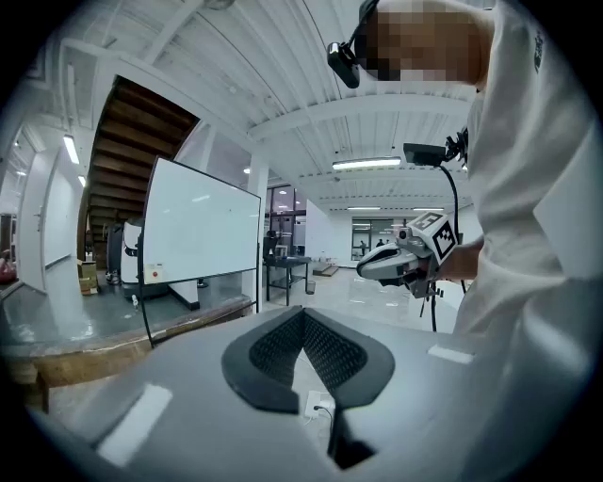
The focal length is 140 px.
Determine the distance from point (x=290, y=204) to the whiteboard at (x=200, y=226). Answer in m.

Roughly 4.22 meters.

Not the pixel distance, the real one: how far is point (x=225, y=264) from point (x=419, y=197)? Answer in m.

Approximately 5.57 meters.

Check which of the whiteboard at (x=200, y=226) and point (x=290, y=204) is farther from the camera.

Point (x=290, y=204) lies farther out.

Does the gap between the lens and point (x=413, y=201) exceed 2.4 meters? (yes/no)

Yes.

